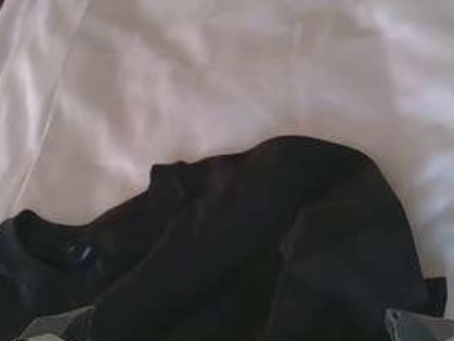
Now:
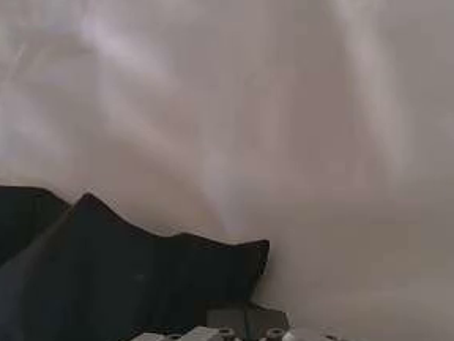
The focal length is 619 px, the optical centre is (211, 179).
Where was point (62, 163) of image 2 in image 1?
[372, 126]
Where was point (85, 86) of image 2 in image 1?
[380, 66]
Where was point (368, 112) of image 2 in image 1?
out of view
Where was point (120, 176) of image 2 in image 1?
[434, 141]
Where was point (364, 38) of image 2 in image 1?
out of view
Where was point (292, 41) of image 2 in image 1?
out of view
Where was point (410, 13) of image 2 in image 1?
out of view
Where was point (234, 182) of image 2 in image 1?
out of view
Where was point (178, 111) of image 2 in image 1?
out of view
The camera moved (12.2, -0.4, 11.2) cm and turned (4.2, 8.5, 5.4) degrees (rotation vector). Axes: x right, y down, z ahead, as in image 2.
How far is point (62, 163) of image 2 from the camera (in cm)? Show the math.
Same point in image 1: (372, 126)
Lens distortion: small
Corrected for the turn = (372, 126) rotated by (-4.2, -8.5, -5.4) degrees = (273, 162)
Parallax in x = 273 - 62 = 211 px
Pixels from centre = 273 - 211 = 62 px
Depth = (focal length × move right - pixels from centre × move ahead) / parallax = (619 × 12.2 - 62 × 11.2) / 211 = (7551.8 - 694.4) / 211 = 6857.4 / 211 = 32.5 cm
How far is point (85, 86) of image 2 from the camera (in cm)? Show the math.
Same point in image 1: (380, 66)
Lens distortion: small
Corrected for the turn = (380, 66) rotated by (-4.2, -8.5, -5.4) degrees = (275, 104)
Parallax in x = 275 - 85 = 190 px
Pixels from centre = 275 - 211 = 64 px
Depth = (focal length × move right - pixels from centre × move ahead) / parallax = (619 × 12.2 - 64 × 11.2) / 190 = (7551.8 - 716.8) / 190 = 6835 / 190 = 36.0 cm
